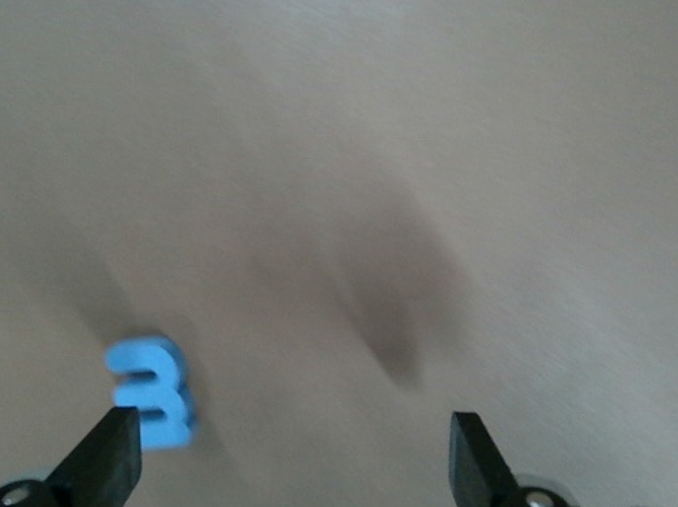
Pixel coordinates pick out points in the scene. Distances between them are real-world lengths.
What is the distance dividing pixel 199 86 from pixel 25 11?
6.1cm

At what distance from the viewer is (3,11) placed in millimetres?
164

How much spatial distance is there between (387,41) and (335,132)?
3.2 cm

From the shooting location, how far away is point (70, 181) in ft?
0.570

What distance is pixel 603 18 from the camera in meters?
0.154

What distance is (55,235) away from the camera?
17.8 cm

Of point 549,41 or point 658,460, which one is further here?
point 658,460

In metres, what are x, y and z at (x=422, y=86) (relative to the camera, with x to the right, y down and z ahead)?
(0.026, -0.052, 0.161)

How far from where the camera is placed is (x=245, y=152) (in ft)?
0.552

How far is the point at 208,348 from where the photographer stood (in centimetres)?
18.3

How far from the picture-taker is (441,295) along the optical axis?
0.571 feet

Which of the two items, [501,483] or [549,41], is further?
[549,41]

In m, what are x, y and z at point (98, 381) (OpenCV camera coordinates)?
(-0.086, 0.046, 0.188)

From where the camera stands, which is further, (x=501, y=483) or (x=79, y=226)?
(x=79, y=226)

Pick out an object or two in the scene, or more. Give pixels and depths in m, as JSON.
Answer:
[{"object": "blue letter", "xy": [150, 392], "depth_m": 0.179}]

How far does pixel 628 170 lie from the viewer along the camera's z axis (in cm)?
16.2

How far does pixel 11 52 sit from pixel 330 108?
10.6 centimetres

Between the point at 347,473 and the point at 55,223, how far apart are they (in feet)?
0.439
